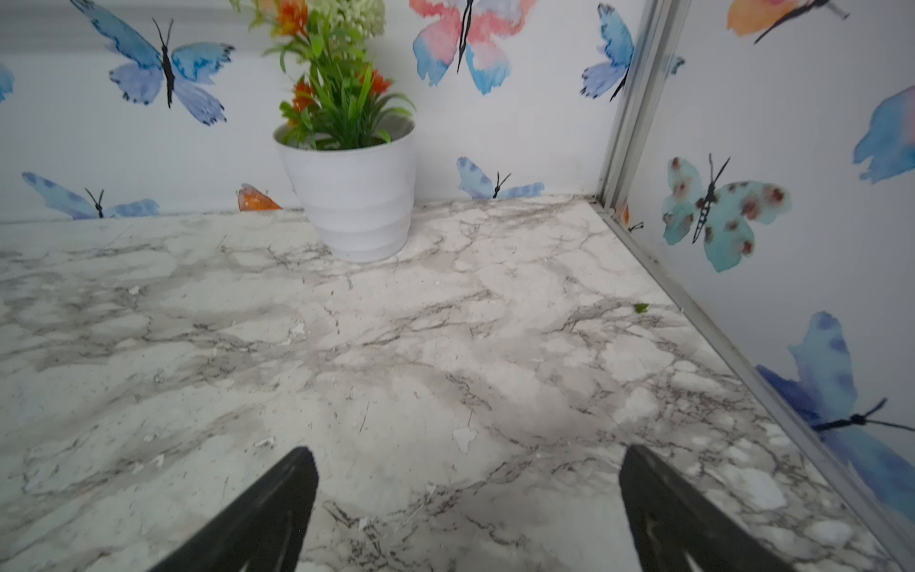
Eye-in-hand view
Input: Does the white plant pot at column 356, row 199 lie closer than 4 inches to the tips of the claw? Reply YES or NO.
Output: NO
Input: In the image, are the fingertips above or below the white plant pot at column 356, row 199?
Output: below
